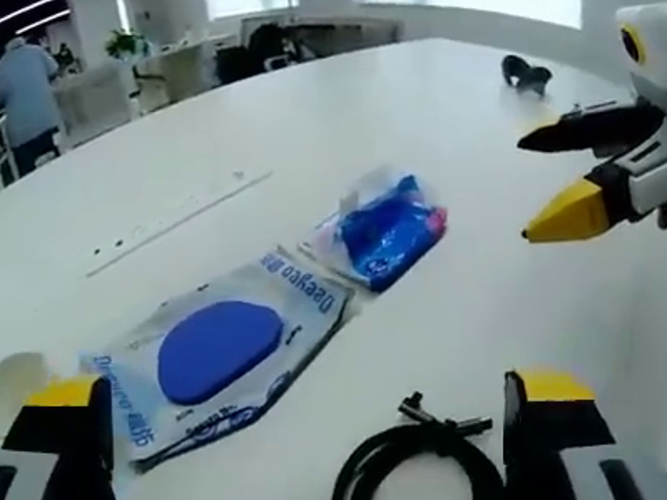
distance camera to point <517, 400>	0.08 m
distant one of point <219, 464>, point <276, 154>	Point <276, 154>
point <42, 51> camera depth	1.49 m
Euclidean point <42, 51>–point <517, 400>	2.79 m
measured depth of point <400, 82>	0.85 m
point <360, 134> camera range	0.58 m
